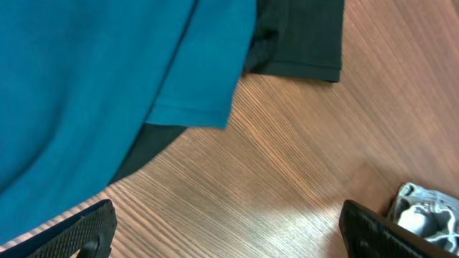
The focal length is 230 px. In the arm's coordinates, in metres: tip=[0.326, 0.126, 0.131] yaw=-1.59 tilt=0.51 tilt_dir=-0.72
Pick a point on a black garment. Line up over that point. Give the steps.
Black garment: at (295, 47)
Where the gripper would land: (179, 153)
Offset right in the picture ≈ 0.124 m
Offset up in the picture ≈ 0.113 m
Picture right, in the arm's axes = (cos(yaw), sin(yaw)) = (cos(-1.59), sin(-1.59)) = (-0.019, -1.000)
Picture up, in the arm's axes = (-sin(yaw), cos(yaw)) = (1.000, -0.019)
Move = offset right × picture right + offset up × picture up = 0.124 × (-0.019, -1.000) + 0.113 × (1.000, -0.019) = (0.111, -0.126) m
New position = tip + move = (0.326, 0.126) + (0.111, -0.126) = (0.437, 0.000) m
Length of the move = √(0.111² + (-0.126)²) = 0.168 m
Lined up before the move (within 0.02 m)? 0.168 ≥ 0.02, so no
